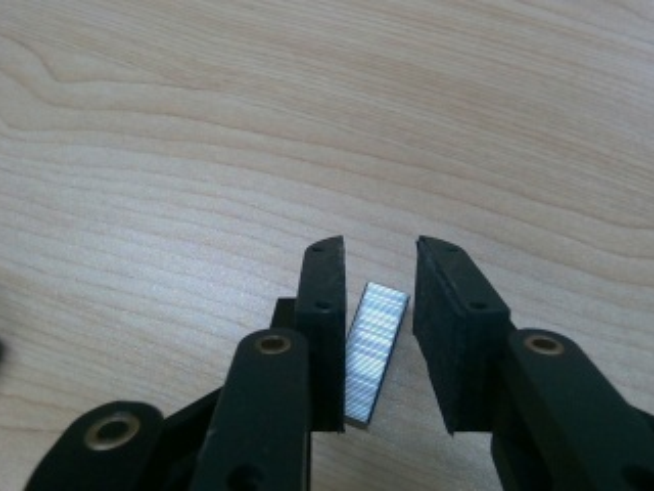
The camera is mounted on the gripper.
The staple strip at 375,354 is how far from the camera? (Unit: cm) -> It's 11.6 cm away.
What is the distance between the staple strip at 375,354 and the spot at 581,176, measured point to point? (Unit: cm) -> Just about 8.9 cm.
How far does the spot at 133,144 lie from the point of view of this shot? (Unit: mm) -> The depth is 161 mm.
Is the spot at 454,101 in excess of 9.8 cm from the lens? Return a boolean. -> True
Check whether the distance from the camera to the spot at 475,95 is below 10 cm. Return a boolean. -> False
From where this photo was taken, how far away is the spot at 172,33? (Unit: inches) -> About 7.1 in.
